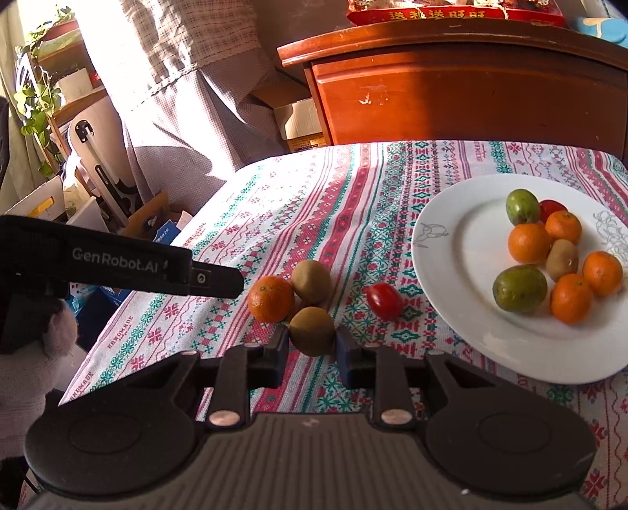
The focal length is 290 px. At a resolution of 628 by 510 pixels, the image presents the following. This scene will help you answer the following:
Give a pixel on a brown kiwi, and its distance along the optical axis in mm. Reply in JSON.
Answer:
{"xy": [311, 331], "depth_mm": 134}

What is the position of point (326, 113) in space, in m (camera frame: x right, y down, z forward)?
(0.023, -0.206, 0.365)

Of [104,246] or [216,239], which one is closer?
[104,246]

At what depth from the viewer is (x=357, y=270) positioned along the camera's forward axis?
0.697ft

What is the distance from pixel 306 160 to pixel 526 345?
1.073ft

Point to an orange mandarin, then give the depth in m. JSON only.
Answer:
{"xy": [270, 299], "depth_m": 0.187}

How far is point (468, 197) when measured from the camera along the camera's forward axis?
22.1cm

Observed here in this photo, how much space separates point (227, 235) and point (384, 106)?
0.246 meters

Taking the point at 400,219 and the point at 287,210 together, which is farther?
the point at 287,210

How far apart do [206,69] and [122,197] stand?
1.448ft

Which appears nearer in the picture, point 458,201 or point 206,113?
point 458,201

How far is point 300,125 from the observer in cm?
51.3

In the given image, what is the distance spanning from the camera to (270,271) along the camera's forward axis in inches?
9.54

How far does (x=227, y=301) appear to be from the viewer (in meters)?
0.228

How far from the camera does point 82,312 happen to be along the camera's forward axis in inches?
20.63

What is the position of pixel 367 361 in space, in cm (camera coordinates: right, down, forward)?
(1.9, 3.3, 9.4)

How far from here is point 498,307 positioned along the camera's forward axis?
0.484 ft

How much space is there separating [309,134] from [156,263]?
1.576 ft

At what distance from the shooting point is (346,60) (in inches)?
11.58

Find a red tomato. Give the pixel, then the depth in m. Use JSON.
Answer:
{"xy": [384, 300], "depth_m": 0.172}

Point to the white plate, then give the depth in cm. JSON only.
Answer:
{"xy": [452, 251], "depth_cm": 18.7}
